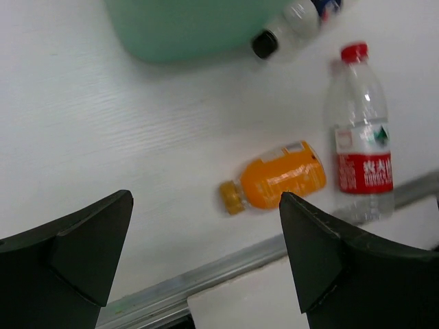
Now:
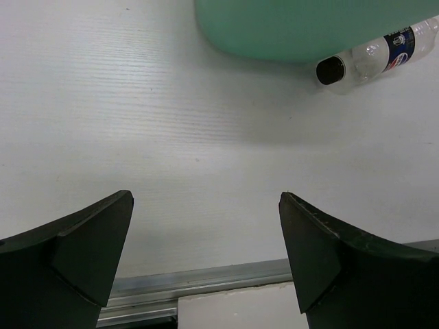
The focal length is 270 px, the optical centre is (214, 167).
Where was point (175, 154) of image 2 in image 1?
[142, 171]
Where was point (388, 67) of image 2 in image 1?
[322, 21]
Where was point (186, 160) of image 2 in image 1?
[155, 172]
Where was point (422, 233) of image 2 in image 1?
[415, 168]
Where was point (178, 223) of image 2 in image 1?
[166, 231]
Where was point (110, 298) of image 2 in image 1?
[127, 314]
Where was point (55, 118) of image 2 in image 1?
[25, 174]
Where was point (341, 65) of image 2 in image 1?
[272, 36]
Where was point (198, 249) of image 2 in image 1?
[193, 248]
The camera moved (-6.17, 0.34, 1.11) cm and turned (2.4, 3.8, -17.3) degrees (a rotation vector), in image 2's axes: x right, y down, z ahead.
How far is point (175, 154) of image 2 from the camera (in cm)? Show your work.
Match in image 1: (142, 171)
Lens distortion: small
With the camera's turn undone = (142, 171) rotated by (-2.4, -3.8, 17.3) degrees = (123, 158)
Disparity in x = 123 − 175 = -52 px
Pixels from centre = 123 − 214 = -91 px
Depth = (focal length × move right − pixels from centre × move ahead) / disparity = (270 × (-6.17) − (-91) × 1.11) / (-52) = (-1665.9 − (-101.01)) / (-52) = -1564.89 / (-52) = 30.1 cm
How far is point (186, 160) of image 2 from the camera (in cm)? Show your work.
Match in image 1: (155, 172)
Lens distortion: small
With the camera's turn undone = (155, 172) rotated by (-2.4, -3.8, 17.3) degrees = (136, 163)
Disparity in x = 136 − 186 = -50 px
Pixels from centre = 136 − 214 = -78 px
Depth = (focal length × move right − pixels from centre × move ahead) / disparity = (270 × (-6.17) − (-78) × 1.11) / (-50) = (-1665.9 − (-86.58)) / (-50) = -1579.32 / (-50) = 31.6 cm
